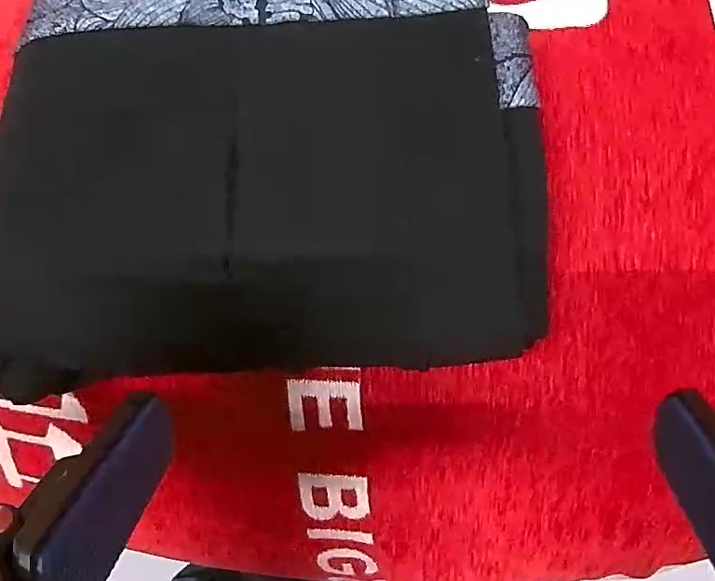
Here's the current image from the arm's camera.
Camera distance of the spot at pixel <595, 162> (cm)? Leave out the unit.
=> 29.6
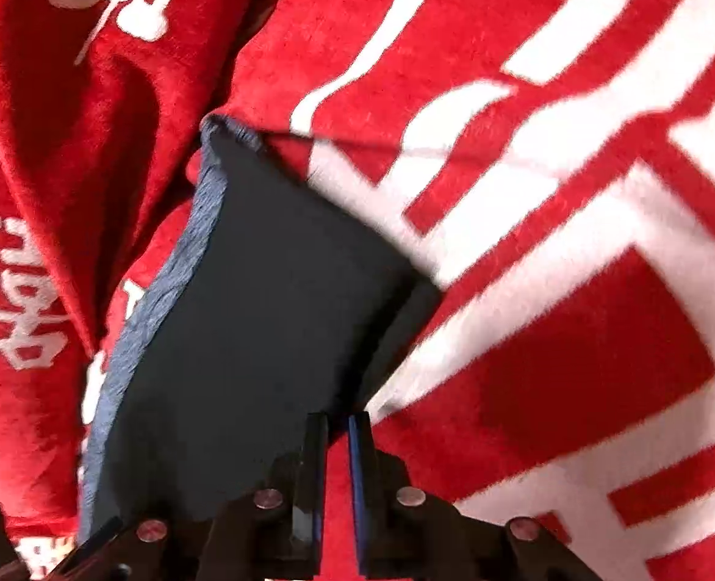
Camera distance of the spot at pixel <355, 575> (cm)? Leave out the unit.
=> 13.4
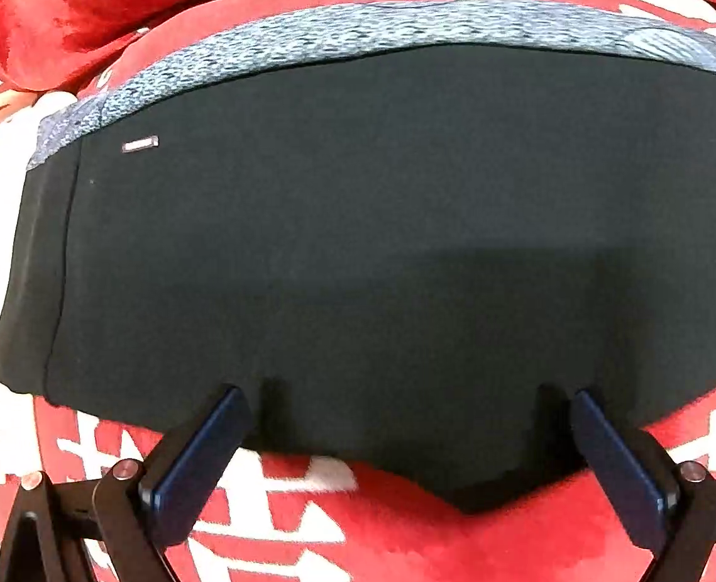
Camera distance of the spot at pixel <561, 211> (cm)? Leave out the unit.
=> 13.2
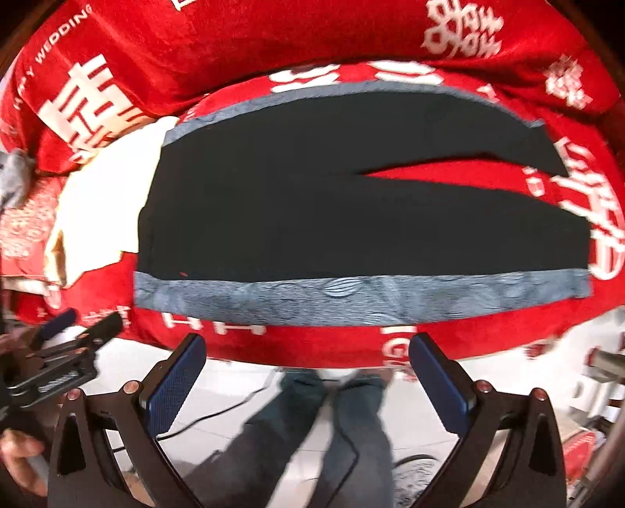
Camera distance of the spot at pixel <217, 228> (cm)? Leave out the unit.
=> 30.1
